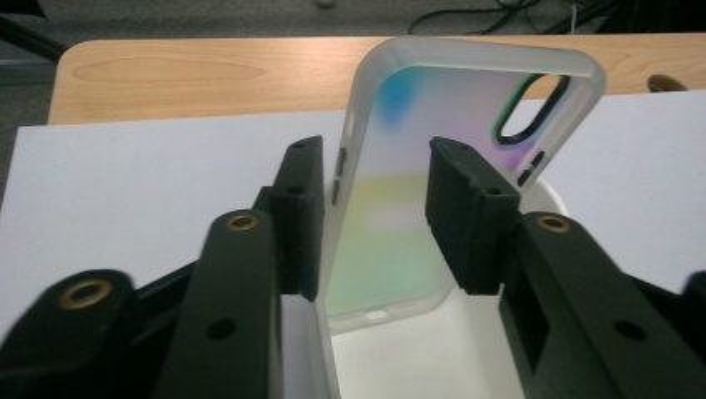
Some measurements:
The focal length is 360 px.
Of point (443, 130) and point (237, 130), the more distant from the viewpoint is point (237, 130).
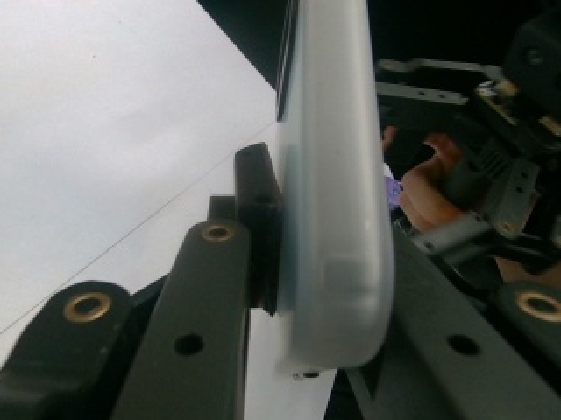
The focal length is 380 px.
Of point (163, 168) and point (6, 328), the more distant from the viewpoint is point (163, 168).
